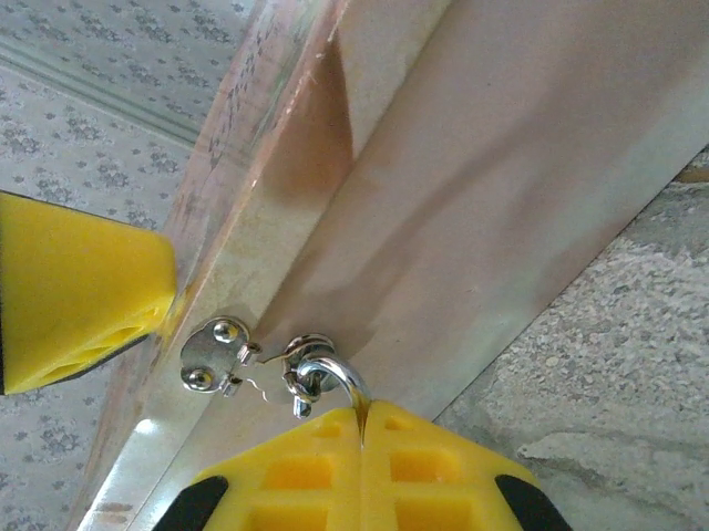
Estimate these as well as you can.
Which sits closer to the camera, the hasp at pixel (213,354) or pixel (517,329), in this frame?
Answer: Should be the hasp at pixel (213,354).
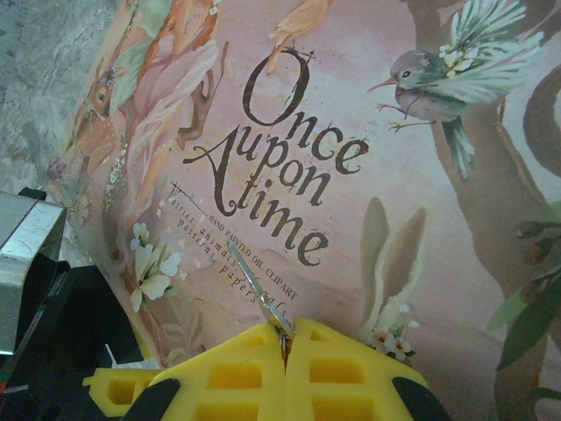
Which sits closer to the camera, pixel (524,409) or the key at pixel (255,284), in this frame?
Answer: Should be pixel (524,409).
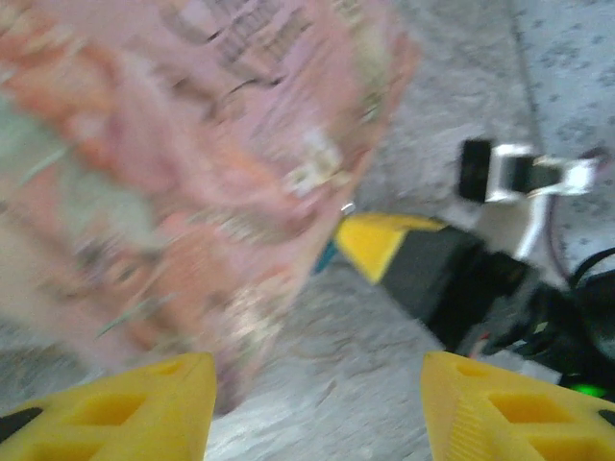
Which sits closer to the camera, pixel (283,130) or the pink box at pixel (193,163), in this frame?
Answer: Should be the pink box at pixel (193,163).
